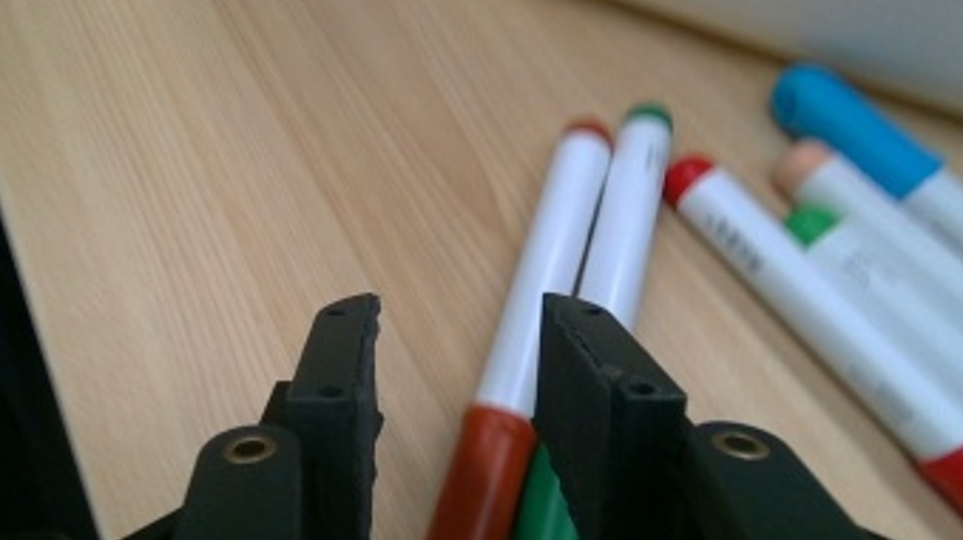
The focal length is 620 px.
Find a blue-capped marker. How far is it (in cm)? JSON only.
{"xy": [822, 109], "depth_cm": 17.0}
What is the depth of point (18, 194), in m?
0.18
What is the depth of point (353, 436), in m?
0.07
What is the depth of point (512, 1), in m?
0.21
